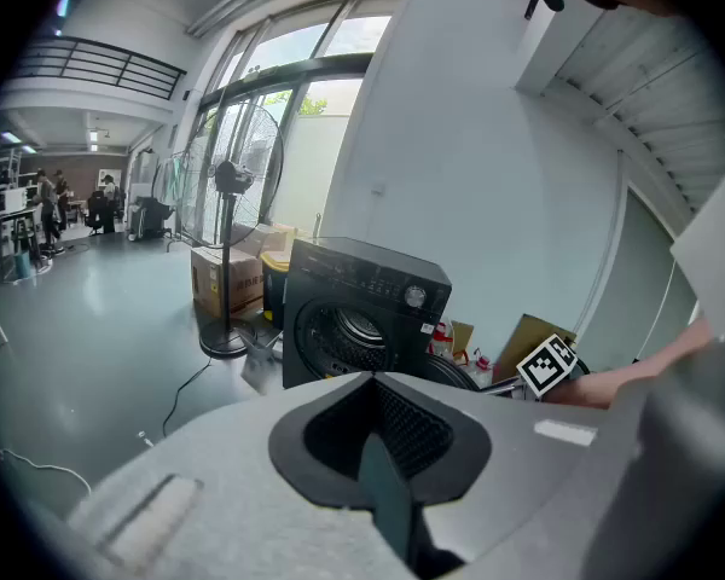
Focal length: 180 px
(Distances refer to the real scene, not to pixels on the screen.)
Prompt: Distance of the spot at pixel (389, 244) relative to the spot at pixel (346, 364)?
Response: 85.6 centimeters

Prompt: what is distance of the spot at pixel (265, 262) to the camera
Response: 128.3 centimeters

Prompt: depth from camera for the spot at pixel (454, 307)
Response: 124.6 centimeters

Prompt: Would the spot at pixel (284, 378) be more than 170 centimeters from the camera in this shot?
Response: no

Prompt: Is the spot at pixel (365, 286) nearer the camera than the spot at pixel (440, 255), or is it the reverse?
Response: the spot at pixel (365, 286)

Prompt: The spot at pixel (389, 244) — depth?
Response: 127.4 centimeters

